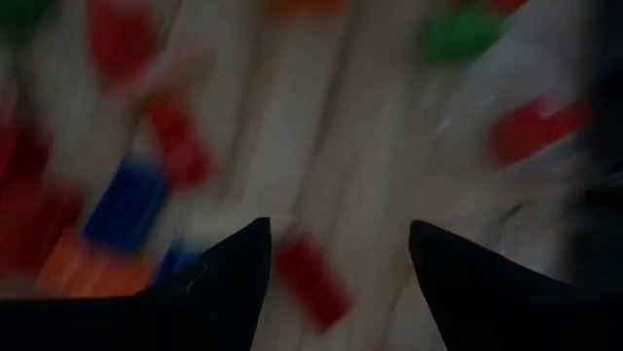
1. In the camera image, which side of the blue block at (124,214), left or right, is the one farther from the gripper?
left
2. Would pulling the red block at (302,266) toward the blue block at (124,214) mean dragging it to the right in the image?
no
